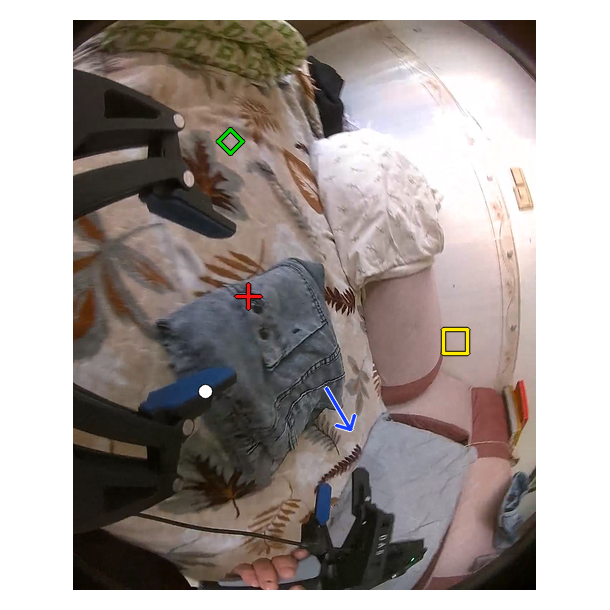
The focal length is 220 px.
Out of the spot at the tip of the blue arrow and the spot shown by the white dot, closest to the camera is the spot shown by the white dot.
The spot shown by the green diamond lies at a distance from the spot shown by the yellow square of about 97.1 cm.
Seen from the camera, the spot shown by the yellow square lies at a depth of 69.9 cm.
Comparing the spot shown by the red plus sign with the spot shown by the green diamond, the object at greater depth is the spot shown by the green diamond.
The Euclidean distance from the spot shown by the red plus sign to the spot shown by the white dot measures 11.7 cm.
